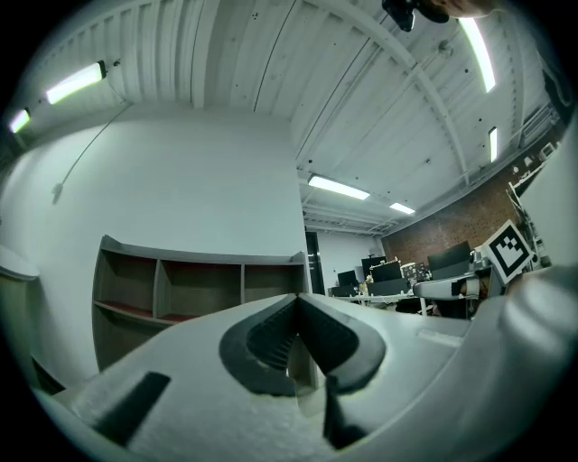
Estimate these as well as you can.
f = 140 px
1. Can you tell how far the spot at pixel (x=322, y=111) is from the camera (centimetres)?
126.6 centimetres
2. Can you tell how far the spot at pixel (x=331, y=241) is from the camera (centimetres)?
420.9 centimetres
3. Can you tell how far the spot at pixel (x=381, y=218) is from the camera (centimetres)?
386.2 centimetres
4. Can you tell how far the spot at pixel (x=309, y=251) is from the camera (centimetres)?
388.9 centimetres
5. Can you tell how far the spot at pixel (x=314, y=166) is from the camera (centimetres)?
206.4 centimetres
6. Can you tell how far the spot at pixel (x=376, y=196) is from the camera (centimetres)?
292.8 centimetres
